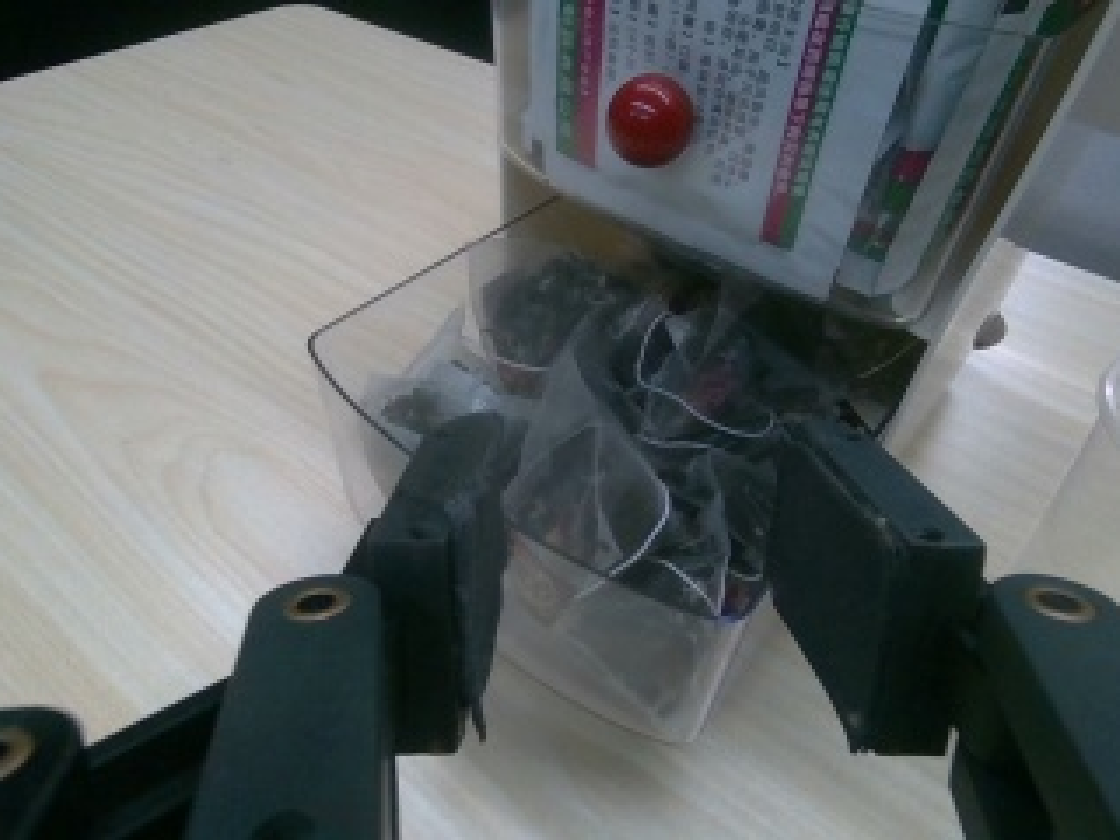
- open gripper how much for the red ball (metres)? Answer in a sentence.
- I'd say 0.017 m.
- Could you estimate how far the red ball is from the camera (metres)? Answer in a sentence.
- It's 0.145 m away.
